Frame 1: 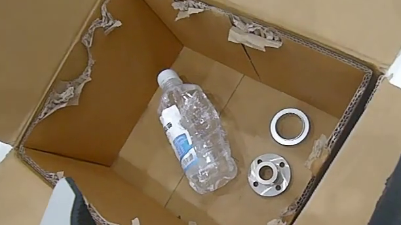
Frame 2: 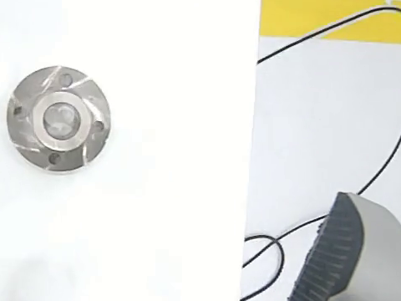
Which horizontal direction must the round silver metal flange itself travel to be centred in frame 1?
left
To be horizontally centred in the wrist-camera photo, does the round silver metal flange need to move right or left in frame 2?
right
